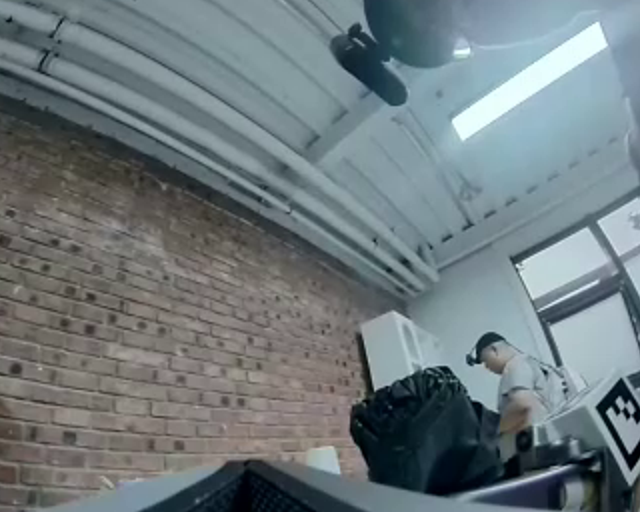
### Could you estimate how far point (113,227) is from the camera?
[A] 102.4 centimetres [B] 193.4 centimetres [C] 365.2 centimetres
[A] 102.4 centimetres

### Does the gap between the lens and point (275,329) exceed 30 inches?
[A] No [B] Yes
[B] Yes

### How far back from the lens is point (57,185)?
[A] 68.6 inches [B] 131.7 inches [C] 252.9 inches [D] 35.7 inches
[D] 35.7 inches

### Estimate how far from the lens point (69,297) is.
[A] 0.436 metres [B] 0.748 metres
[B] 0.748 metres

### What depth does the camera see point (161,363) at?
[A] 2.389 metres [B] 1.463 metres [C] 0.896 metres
[C] 0.896 metres

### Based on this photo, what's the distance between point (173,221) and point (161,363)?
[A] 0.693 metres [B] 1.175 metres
[A] 0.693 metres

